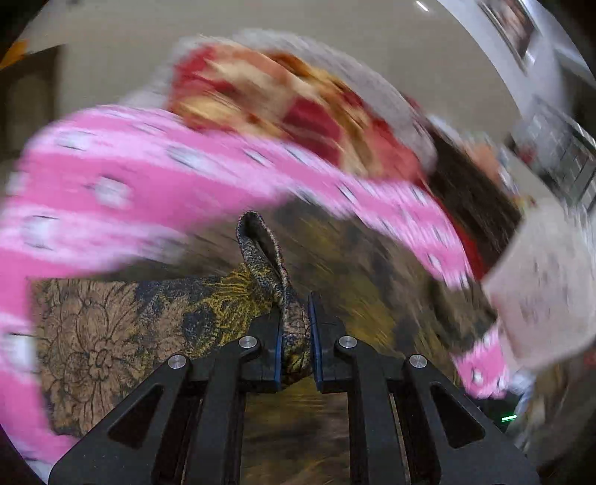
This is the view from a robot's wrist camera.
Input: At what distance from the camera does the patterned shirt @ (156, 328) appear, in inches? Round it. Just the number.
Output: 6
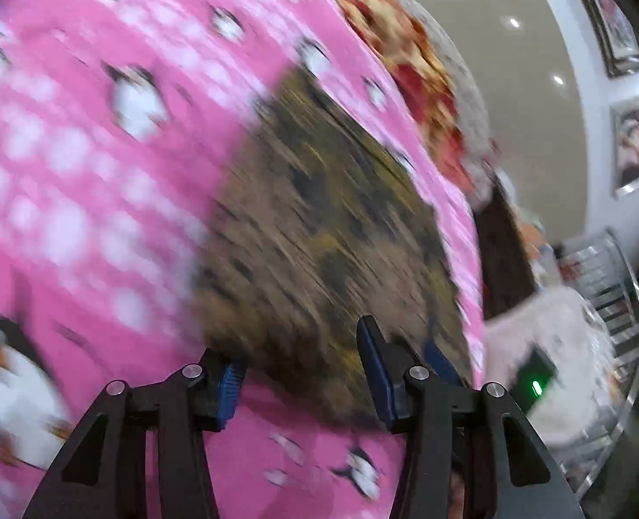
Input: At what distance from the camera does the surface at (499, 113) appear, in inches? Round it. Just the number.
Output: 40
